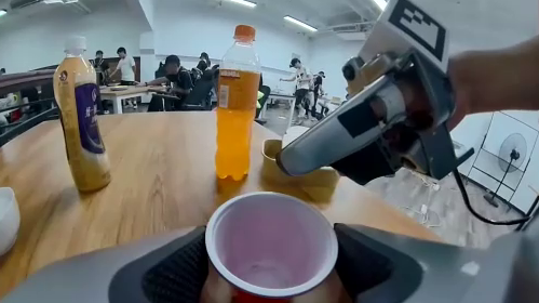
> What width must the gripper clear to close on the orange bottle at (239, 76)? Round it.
Maybe 5 centimeters.
